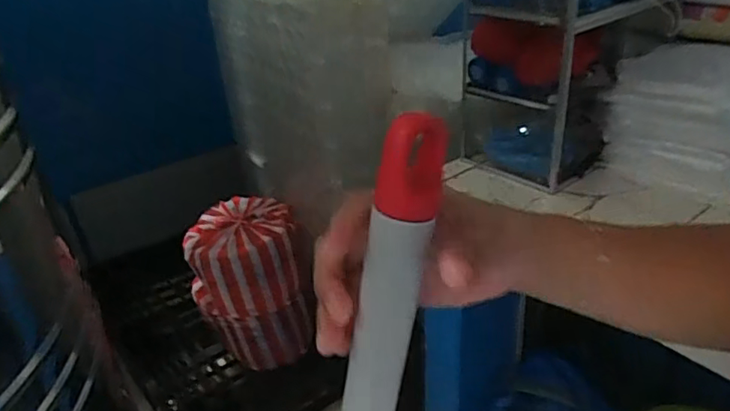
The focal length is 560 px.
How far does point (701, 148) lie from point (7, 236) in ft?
3.50

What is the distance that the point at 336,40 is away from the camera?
4.083ft

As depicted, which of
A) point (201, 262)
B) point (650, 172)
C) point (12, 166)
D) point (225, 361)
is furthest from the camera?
point (225, 361)

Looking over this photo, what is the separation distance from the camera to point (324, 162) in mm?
1407

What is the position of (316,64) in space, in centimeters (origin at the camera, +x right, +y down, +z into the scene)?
(-11.0, -32.0, 127.3)

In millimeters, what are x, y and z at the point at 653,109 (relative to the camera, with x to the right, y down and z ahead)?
(517, -172, 1002)

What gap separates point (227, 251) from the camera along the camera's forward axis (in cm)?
153.4

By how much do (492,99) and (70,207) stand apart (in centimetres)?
182.4

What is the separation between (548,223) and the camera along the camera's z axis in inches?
13.59

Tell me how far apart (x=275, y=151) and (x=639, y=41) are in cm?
98.0

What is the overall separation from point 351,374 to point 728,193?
3.103 ft

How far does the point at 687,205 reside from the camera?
1002 millimetres

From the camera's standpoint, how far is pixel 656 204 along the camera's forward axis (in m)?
1.02

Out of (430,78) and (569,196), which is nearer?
(569,196)

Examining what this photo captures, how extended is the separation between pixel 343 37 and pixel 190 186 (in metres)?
1.06

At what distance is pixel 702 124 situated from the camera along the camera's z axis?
960 millimetres

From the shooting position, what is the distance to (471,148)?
1.18m

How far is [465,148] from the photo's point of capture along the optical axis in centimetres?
117.6

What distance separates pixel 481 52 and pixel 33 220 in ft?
2.55

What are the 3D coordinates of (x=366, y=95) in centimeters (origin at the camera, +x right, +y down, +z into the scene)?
(0.3, -26.4, 134.0)

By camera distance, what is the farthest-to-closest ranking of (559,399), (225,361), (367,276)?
(225,361) → (559,399) → (367,276)

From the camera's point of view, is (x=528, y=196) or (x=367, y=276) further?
(x=528, y=196)
